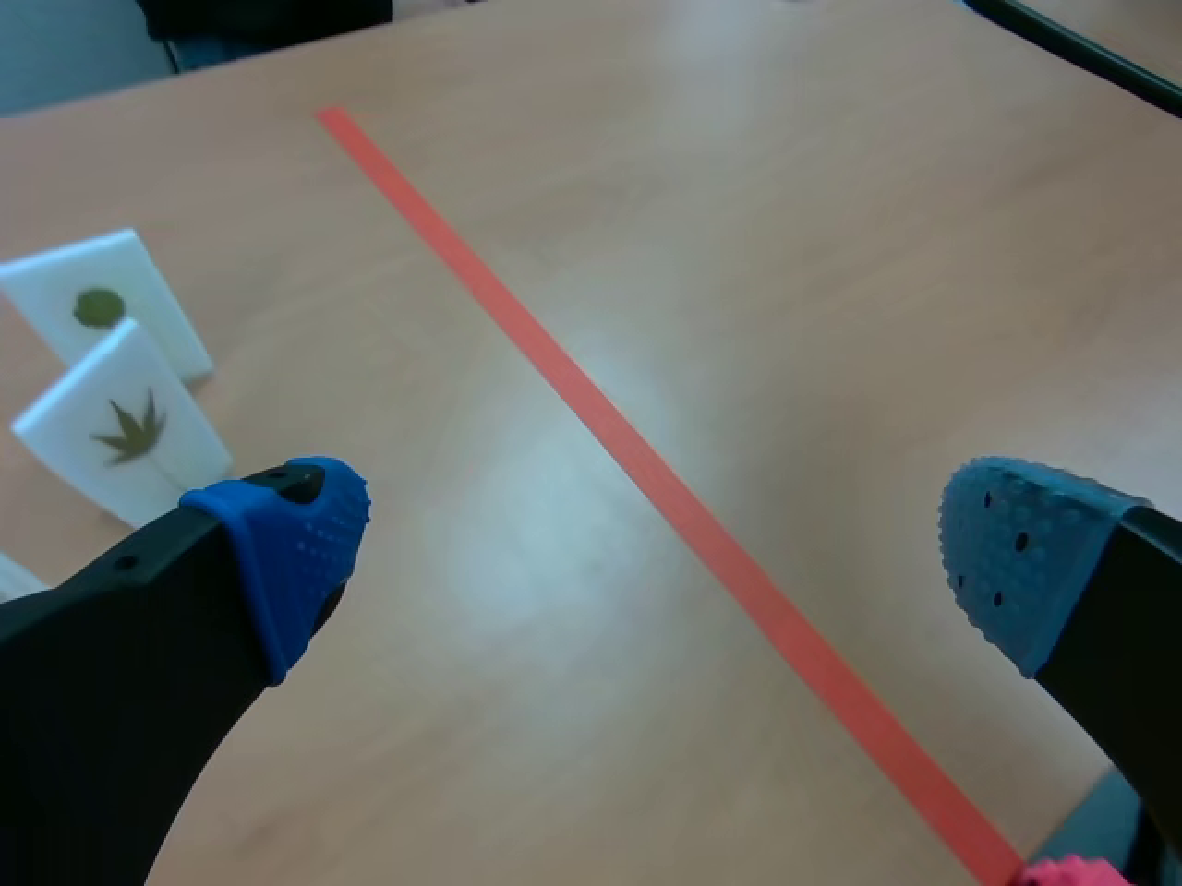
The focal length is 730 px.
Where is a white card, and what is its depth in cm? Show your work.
Pixel: (71, 290)
Edge pixels: (54, 349), (165, 282)
Apparent span = √((165 − 54)² + (349 − 282)²) = 130 px
Physical span ≈ 5.8 cm
Depth = focal length × physical span ÷ apparent span = 730 × 5.8 ÷ 130 = 32.6 cm
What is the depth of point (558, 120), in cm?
54.0
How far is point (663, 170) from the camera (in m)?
0.513
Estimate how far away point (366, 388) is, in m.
0.385
